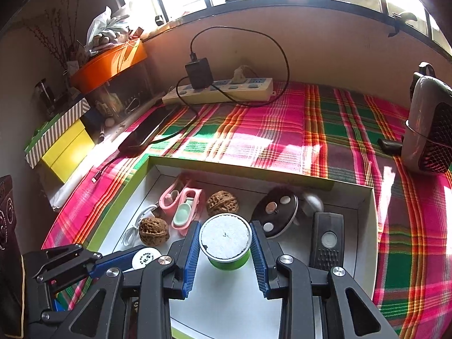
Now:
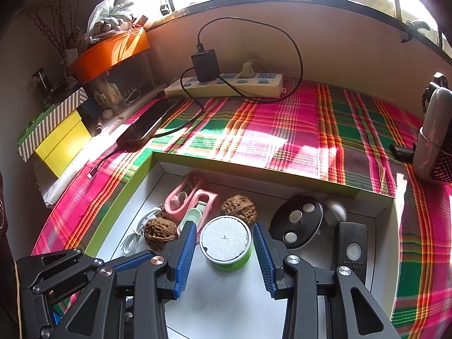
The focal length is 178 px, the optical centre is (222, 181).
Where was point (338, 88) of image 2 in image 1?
[328, 88]
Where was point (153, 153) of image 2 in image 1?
[149, 157]
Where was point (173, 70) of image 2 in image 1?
[170, 78]
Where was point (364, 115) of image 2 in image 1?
[352, 112]
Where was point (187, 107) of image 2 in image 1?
[183, 114]
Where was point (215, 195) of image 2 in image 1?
[200, 190]
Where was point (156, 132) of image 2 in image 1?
[154, 139]
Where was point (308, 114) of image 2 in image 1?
[295, 115]
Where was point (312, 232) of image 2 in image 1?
[287, 221]
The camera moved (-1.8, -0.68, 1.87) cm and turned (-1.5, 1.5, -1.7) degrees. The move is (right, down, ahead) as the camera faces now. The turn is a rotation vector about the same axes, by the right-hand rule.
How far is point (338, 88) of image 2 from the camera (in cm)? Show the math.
In image 1: (328, 88)
Lens distortion: too large to triangulate
Depth ≈ 28.5 cm
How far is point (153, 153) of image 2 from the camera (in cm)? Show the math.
In image 1: (149, 157)
Lens distortion: too large to triangulate
Depth ≈ 18.1 cm
